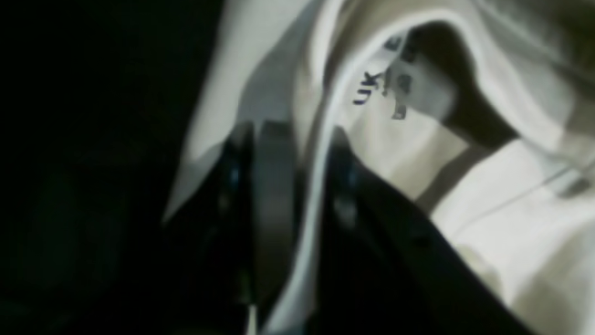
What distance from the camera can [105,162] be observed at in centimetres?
16.7

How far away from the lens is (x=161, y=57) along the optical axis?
0.163 metres

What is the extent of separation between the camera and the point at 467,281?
0.230 ft

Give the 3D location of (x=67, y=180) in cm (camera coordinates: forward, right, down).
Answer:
(16.7, -7.7, 0.5)

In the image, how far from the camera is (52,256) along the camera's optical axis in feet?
0.560

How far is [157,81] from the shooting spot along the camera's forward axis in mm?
164

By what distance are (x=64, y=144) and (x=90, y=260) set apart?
0.041 metres

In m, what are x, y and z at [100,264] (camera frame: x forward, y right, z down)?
(0.172, -0.068, 0.034)

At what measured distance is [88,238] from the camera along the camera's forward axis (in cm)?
17.0

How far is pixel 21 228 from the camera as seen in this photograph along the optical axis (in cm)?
16.9

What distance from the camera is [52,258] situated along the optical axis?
17.1cm

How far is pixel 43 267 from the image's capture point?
17.1 cm

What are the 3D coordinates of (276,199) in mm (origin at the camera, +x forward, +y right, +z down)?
(93, -4, 6)
